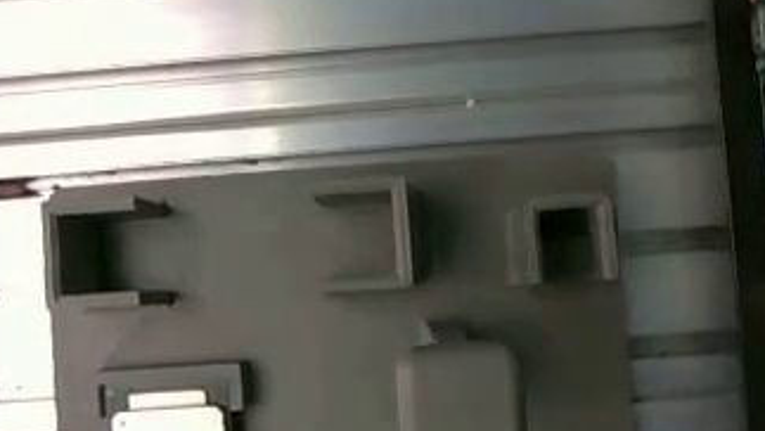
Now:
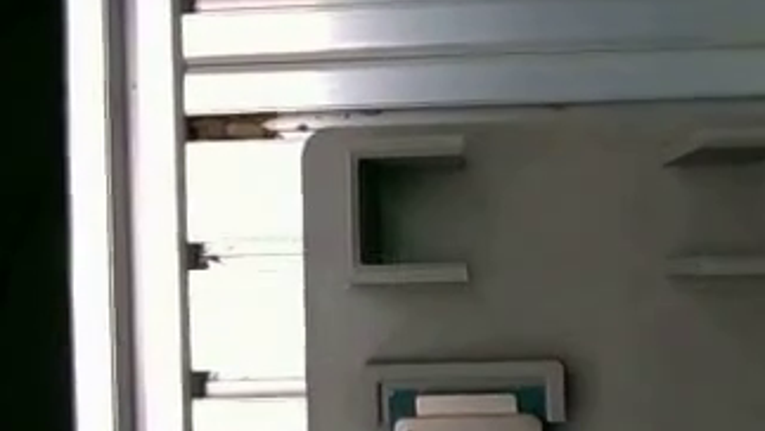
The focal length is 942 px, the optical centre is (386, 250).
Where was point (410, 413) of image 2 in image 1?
[124, 408]
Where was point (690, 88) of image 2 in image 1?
[349, 144]
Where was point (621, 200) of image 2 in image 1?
[292, 235]
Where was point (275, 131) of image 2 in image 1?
[35, 190]
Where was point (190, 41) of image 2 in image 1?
out of view
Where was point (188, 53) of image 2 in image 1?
out of view
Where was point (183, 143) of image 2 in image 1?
out of view
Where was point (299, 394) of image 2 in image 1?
[54, 398]
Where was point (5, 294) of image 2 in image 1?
out of view
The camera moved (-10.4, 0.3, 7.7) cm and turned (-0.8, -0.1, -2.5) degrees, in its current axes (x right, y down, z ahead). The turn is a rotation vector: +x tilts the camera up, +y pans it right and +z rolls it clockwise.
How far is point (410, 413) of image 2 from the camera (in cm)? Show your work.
In image 1: (124, 408)
Lens distortion: small
Without the rotation = (124, 408) rotated by (0.8, 0.1, 2.5) degrees = (120, 383)
Parallax in x = 120 − 410 = -290 px
Pixels from centre = 120 − 386 = -266 px
Depth = (focal length × move right − pixels from centre × move ahead) / parallax = (942 × (-10.4) − (-266) × 7.7) / (-290) = (-9796.8 − (-2048.2)) / (-290) = -7748.6 / (-290) = 26.7 cm
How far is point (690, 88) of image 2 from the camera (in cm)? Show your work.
In image 1: (349, 144)
Lens distortion: small
Without the rotation = (349, 144) rotated by (0.8, 0.1, 2.5) degrees = (356, 129)
Parallax in x = 356 − 690 = -334 px
Pixels from centre = 356 − 386 = -30 px
Depth = (focal length × move right − pixels from centre × move ahead) / parallax = (942 × (-10.4) − (-30) × 7.7) / (-334) = (-9796.8 − (-231)) / (-334) = -9565.8 / (-334) = 28.6 cm
